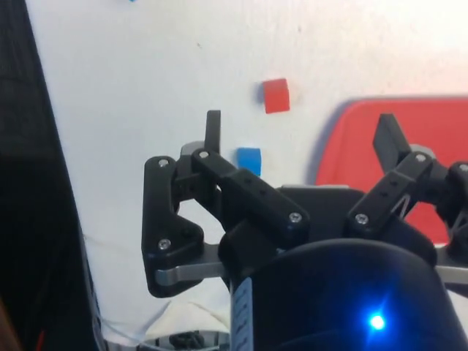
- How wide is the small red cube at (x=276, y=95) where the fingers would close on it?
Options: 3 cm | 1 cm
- 3 cm
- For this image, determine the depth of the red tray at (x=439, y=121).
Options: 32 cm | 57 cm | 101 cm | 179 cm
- 57 cm
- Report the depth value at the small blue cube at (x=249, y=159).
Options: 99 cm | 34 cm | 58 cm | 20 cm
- 58 cm
